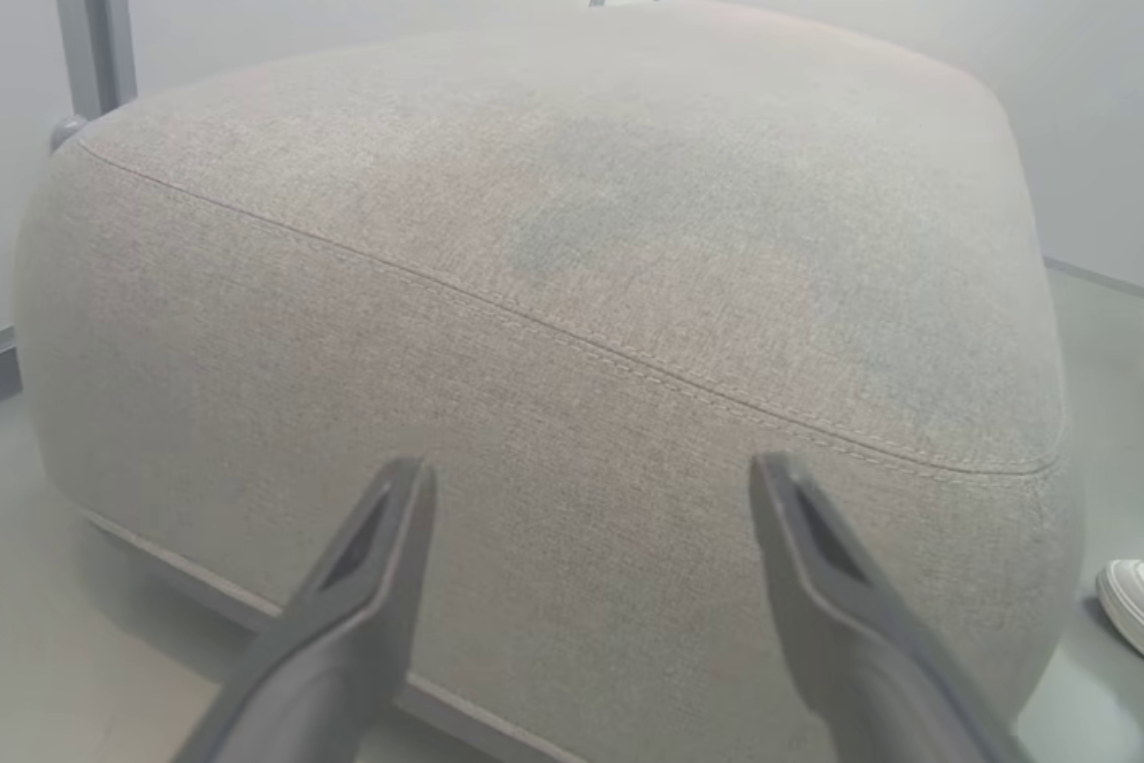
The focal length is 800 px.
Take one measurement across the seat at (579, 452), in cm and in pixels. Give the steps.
True size ≈ 53.2 cm
Edges: (91, 521), (1065, 384)
Size in pixels = √((1065 - 91)² + (521 - 384)²) = 984 px
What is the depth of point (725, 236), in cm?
36.0
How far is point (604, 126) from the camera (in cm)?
44.6
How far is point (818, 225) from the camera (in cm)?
38.9
